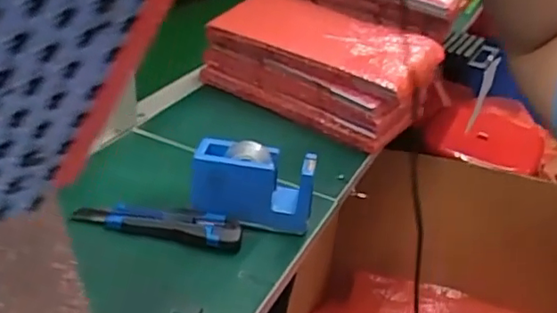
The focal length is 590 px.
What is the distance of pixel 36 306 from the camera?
37.1 cm

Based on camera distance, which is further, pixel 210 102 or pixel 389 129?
pixel 210 102

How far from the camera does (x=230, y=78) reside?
914mm

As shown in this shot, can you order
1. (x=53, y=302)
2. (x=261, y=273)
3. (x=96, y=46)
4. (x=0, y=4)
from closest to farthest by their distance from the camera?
(x=0, y=4)
(x=96, y=46)
(x=53, y=302)
(x=261, y=273)

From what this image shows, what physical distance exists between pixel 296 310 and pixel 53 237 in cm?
80.5

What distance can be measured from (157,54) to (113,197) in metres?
0.328

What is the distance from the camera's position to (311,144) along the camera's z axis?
82.2 centimetres

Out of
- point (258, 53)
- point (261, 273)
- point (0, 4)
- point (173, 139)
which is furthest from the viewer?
point (258, 53)

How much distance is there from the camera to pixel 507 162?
1.463 metres

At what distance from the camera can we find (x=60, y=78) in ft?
0.952

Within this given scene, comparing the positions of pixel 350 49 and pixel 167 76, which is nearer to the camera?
pixel 350 49

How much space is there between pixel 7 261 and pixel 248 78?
0.580 meters

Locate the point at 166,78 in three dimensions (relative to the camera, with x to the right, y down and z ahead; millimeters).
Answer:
(-181, -127, 955)

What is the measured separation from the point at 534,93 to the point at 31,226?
334mm

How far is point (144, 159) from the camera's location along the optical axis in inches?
28.79

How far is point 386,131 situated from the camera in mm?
813

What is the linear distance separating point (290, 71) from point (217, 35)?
0.445ft

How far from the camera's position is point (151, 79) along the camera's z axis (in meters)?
0.939

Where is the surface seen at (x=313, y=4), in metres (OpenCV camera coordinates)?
(0.058, -0.253, 0.969)

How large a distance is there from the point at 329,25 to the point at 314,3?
96 mm

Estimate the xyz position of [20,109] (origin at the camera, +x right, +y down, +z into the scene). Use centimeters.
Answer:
(-12.2, -2.2, 28.3)

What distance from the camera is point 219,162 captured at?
612mm

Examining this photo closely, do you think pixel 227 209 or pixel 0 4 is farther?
pixel 227 209
